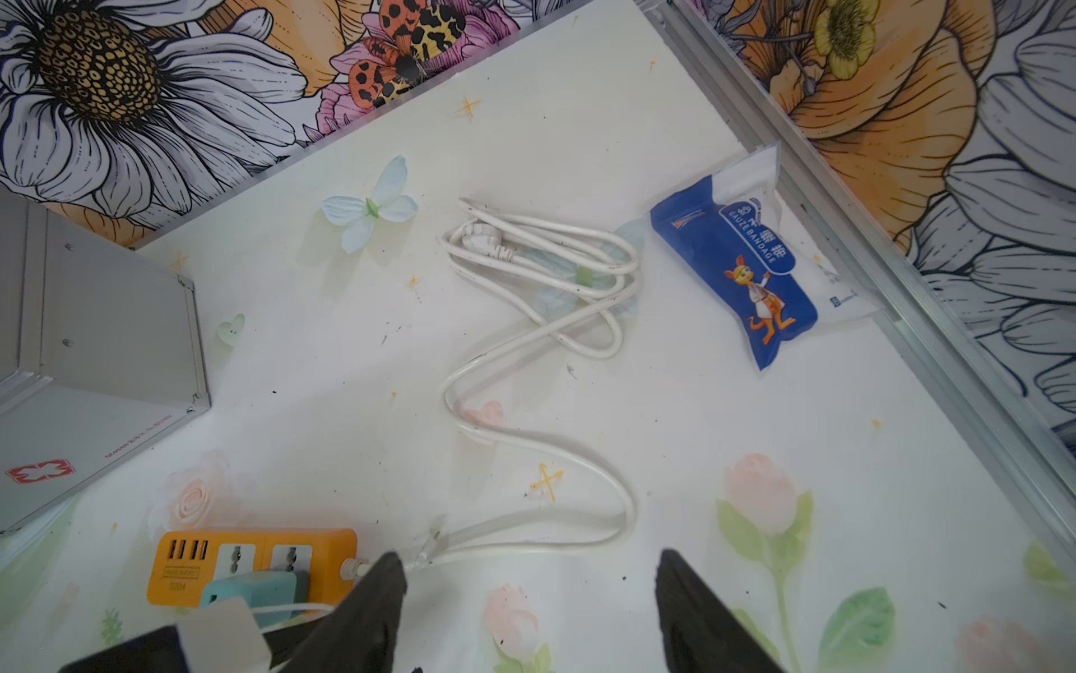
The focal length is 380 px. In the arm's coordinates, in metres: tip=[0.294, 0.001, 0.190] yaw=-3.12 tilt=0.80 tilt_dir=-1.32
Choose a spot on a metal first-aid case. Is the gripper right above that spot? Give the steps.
Metal first-aid case: at (102, 372)
Where the gripper would land: (590, 512)
Offset right in the picture ≈ -0.369 m
Offset up in the picture ≈ 0.091 m
Picture right, in the arm's axes = (cos(yaw), sin(yaw)) = (cos(-3.12), sin(-3.12)) = (-1.000, -0.022)
Picture up, in the arm's axes = (-sin(yaw), cos(yaw)) = (0.022, -1.000)
Move = offset right * picture right + offset up * picture up = -0.369 * (-1.000, -0.022) + 0.091 * (0.022, -1.000) = (0.371, -0.083) m
Goal = tip + move = (0.294, 0.001) + (0.371, -0.083) = (0.665, -0.082) m
Distance to move = sqrt(0.371^2 + (-0.083)^2) = 0.380 m
Lined up (within 0.02 m)? 0.380 >= 0.02, so no
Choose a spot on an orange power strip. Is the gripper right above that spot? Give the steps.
Orange power strip: at (199, 557)
Where the gripper would land: (590, 512)
Offset right in the picture ≈ -0.303 m
Offset up in the picture ≈ -0.036 m
Picture right, in the arm's axes = (cos(yaw), sin(yaw)) = (cos(-3.12), sin(-3.12)) = (-1.000, -0.022)
Picture up, in the arm's axes = (-sin(yaw), cos(yaw)) = (0.022, -1.000)
Move = offset right * picture right + offset up * picture up = -0.303 * (-1.000, -0.022) + (-0.036) * (0.022, -1.000) = (0.302, 0.043) m
Goal = tip + move = (0.294, 0.001) + (0.302, 0.043) = (0.596, 0.044) m
Distance to move = sqrt(0.302^2 + 0.043^2) = 0.305 m
Lined up (within 0.02 m)? 0.305 >= 0.02, so no
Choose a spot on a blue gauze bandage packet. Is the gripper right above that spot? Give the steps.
Blue gauze bandage packet: at (715, 220)
Where the gripper would land: (590, 512)
Offset right in the picture ≈ 0.102 m
Offset up in the picture ≈ 0.195 m
Picture right, in the arm's axes = (cos(yaw), sin(yaw)) = (cos(-3.12), sin(-3.12)) = (-1.000, -0.022)
Picture up, in the arm's axes = (-sin(yaw), cos(yaw)) = (0.022, -1.000)
Move = offset right * picture right + offset up * picture up = 0.102 * (-1.000, -0.022) + 0.195 * (0.022, -1.000) = (-0.098, -0.197) m
Goal = tip + move = (0.294, 0.001) + (-0.098, -0.197) = (0.196, -0.196) m
Distance to move = sqrt((-0.098)^2 + (-0.197)^2) = 0.220 m
Lined up (within 0.02 m)? 0.220 >= 0.02, so no
